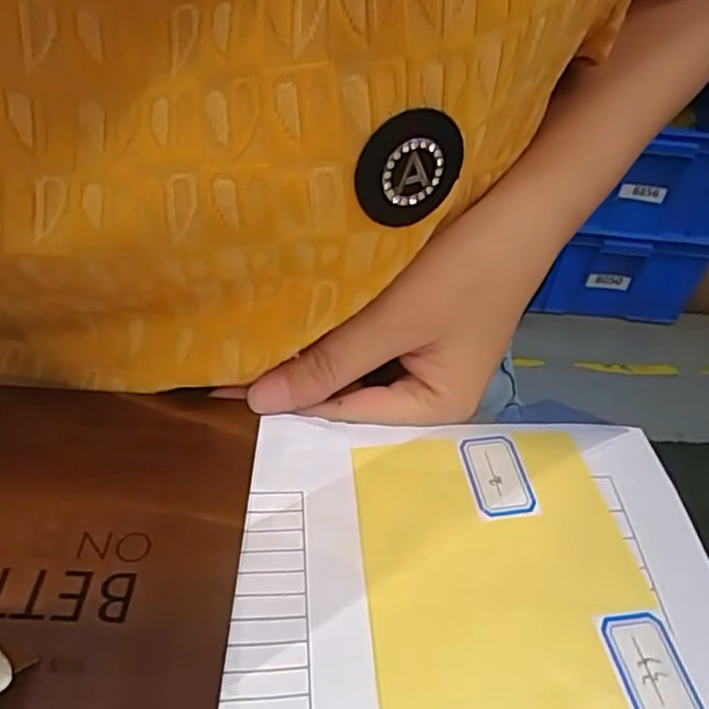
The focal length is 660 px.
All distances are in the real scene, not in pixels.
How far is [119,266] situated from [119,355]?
0.175ft

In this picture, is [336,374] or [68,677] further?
[336,374]

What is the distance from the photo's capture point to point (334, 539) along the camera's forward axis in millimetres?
199

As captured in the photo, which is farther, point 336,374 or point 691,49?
point 691,49

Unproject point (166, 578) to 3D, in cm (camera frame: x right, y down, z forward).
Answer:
(-5.3, 6.3, 18.4)

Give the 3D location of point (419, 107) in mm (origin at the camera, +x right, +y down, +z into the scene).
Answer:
(17, -65, 174)

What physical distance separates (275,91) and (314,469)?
11.6 centimetres

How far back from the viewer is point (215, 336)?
0.746ft

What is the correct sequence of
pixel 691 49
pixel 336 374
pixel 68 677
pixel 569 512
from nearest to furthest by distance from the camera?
pixel 68 677, pixel 569 512, pixel 336 374, pixel 691 49

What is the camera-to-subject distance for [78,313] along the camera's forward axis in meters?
0.23

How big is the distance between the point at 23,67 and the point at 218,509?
5.36 inches

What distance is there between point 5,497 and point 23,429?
1.27 inches

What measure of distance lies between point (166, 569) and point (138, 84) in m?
0.14

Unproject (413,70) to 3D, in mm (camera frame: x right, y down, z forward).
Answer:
(15, -72, 168)

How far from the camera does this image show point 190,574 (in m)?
0.18

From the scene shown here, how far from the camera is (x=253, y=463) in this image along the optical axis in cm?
21.7

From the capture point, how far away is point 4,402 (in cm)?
23.8

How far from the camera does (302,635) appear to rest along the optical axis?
0.18 metres

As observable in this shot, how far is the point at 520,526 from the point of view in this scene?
0.21 meters

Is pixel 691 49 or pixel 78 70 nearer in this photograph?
pixel 78 70

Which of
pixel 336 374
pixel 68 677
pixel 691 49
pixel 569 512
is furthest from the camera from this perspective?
pixel 691 49

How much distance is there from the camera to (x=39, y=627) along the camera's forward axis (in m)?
0.17

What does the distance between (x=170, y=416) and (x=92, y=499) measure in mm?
40
